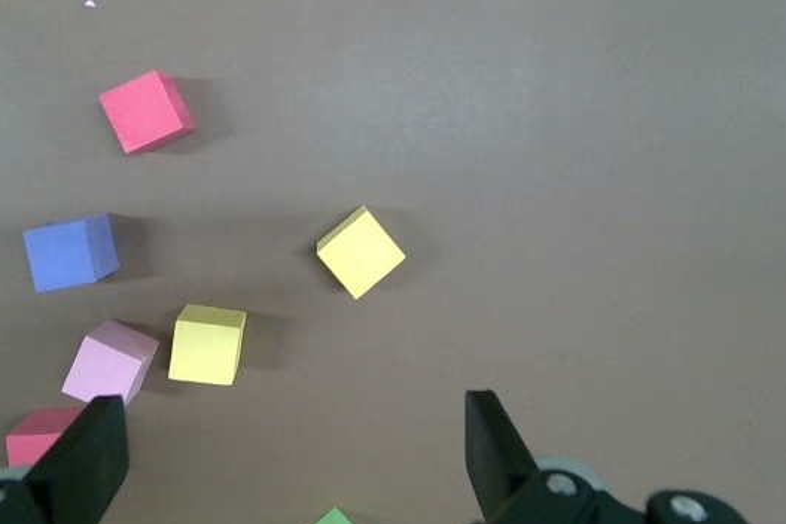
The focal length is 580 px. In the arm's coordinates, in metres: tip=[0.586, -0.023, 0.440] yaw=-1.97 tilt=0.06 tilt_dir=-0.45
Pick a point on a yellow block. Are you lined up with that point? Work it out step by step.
Yellow block: pixel (359, 253)
Going straight down, the gripper lands at: (320, 221)
Error right in the image: about 0.038 m
Error up in the image: about -0.025 m
Image right, in the arm's axes = (cos(yaw), sin(yaw)) = (cos(-1.97), sin(-1.97)) = (-0.389, -0.921)
Image up, in the arm's axes = (-sin(yaw), cos(yaw)) = (0.921, -0.389)
Move = error right * image right + error up * image up = 0.038 * (-0.389, -0.921) + (-0.025) * (0.921, -0.389) = (-0.038, -0.025) m
Target = tip + move = (0.586, -0.023) + (-0.038, -0.025) = (0.548, -0.048) m
Length of the move = sqrt((-0.038)^2 + (-0.025)^2) = 0.045 m
Lined up (within 0.02 m)? 0.045 >= 0.02, so no
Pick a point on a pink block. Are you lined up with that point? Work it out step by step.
Pink block: pixel (148, 113)
Going straight down, the gripper lands at: (320, 221)
Error right in the image: about -0.156 m
Error up in the image: about 0.111 m
Image right, in the arm's axes = (cos(yaw), sin(yaw)) = (cos(-1.97), sin(-1.97)) = (-0.389, -0.921)
Image up, in the arm's axes = (-sin(yaw), cos(yaw)) = (0.921, -0.389)
Move = error right * image right + error up * image up = -0.156 * (-0.389, -0.921) + 0.111 * (0.921, -0.389) = (0.163, 0.100) m
Target = tip + move = (0.586, -0.023) + (0.163, 0.100) = (0.749, 0.077) m
Length of the move = sqrt(0.163^2 + 0.100^2) = 0.191 m
Lined up (within 0.02 m)? 0.191 >= 0.02, so no
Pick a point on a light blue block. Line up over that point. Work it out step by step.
Light blue block: pixel (72, 253)
Going straight down, the gripper lands at: (320, 221)
Error right in the image: about -0.231 m
Error up in the image: about -0.018 m
Image right, in the arm's axes = (cos(yaw), sin(yaw)) = (cos(-1.97), sin(-1.97)) = (-0.389, -0.921)
Image up, in the arm's axes = (-sin(yaw), cos(yaw)) = (0.921, -0.389)
Move = error right * image right + error up * image up = -0.231 * (-0.389, -0.921) + (-0.018) * (0.921, -0.389) = (0.073, 0.220) m
Target = tip + move = (0.586, -0.023) + (0.073, 0.220) = (0.659, 0.197) m
Length of the move = sqrt(0.073^2 + 0.220^2) = 0.232 m
Lined up before moving (within 0.02 m)? 0.232 >= 0.02, so no
